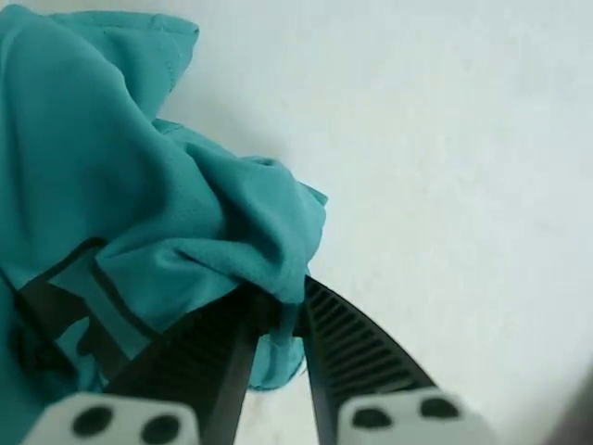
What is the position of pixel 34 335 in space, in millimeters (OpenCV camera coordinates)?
(-91, 42, 149)

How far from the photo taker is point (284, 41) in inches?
7.23

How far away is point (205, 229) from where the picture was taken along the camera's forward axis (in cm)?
13.4

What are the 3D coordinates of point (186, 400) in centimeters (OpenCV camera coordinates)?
(-2.0, 3.5, 8.1)

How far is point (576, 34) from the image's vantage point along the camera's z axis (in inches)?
7.60

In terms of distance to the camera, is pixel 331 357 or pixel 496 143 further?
pixel 496 143

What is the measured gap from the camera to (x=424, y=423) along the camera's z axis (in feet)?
0.24

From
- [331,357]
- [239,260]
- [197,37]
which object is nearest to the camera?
[331,357]

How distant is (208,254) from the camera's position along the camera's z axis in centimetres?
12.8

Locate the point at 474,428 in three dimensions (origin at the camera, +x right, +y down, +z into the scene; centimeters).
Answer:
(3.1, 3.5, 7.0)

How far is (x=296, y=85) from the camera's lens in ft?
0.60

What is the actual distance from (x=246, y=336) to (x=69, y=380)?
8.1 centimetres

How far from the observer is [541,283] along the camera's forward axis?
0.20m

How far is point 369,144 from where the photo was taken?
187 mm

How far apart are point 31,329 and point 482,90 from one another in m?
0.21

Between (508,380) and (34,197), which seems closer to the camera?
(34,197)

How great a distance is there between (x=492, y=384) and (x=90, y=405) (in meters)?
0.18

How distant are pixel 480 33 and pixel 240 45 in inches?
4.23

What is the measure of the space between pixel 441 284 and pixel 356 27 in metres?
0.12

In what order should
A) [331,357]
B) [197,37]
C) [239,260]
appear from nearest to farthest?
[331,357], [239,260], [197,37]

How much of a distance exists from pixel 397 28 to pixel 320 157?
6.7cm

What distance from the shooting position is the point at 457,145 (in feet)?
0.62

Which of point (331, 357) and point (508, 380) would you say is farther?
point (508, 380)
